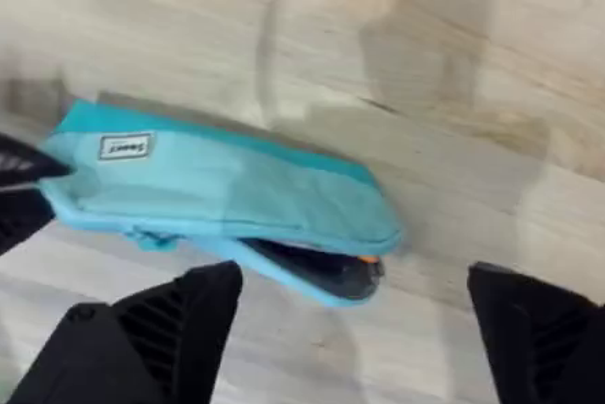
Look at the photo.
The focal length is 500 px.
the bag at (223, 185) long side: 22.5 cm
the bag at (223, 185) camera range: 28.6 cm
